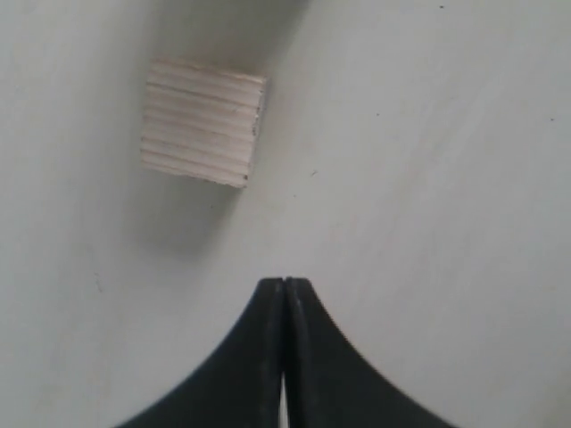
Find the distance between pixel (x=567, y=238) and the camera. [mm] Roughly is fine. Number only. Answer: 256
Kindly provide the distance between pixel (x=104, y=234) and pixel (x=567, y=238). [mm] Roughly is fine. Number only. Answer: 271
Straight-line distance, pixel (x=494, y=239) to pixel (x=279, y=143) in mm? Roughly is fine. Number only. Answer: 137
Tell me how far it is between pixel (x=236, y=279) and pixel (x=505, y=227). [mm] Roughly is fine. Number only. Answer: 160
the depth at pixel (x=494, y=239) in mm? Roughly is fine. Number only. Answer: 257
